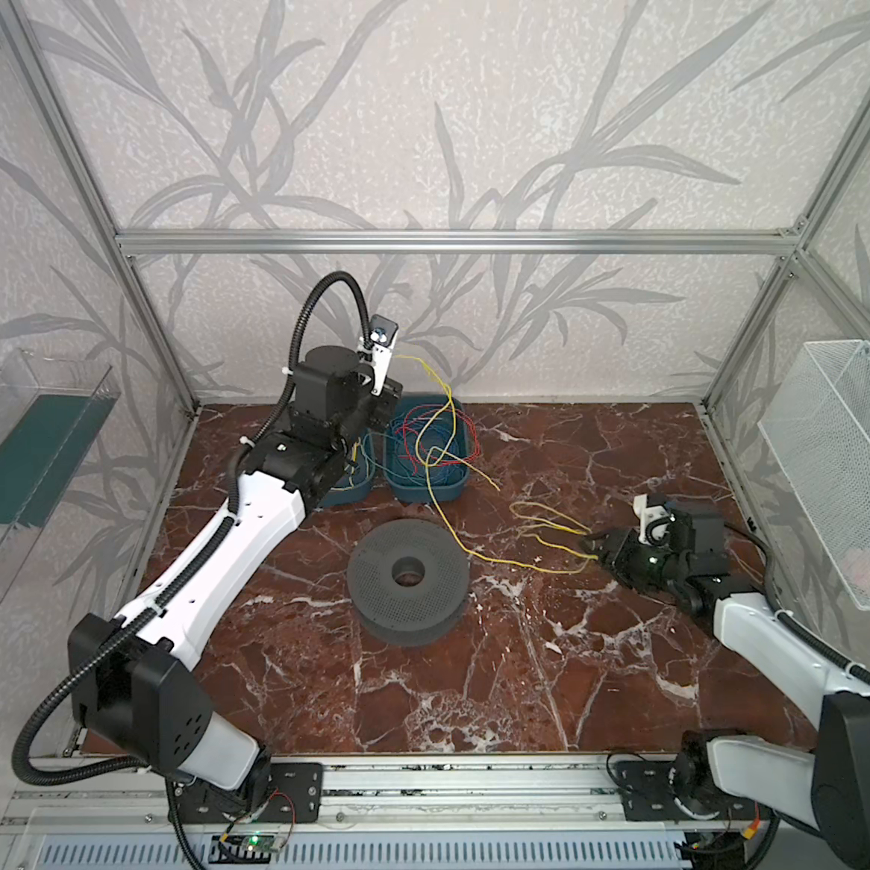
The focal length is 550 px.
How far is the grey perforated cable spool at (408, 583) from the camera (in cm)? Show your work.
Opposite edges: (349, 583), (468, 583)
True size ~ 19.1 cm
Size in pixels = 468 - 349 = 119 px
Depth = focal length * true size / size in pixels = 550 * 19.1 / 119 = 88.3 cm
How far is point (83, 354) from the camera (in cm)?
91.4
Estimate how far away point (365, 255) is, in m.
1.018
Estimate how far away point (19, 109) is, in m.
0.767
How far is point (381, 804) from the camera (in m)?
0.747
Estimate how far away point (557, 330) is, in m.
1.151
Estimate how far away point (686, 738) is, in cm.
70.0
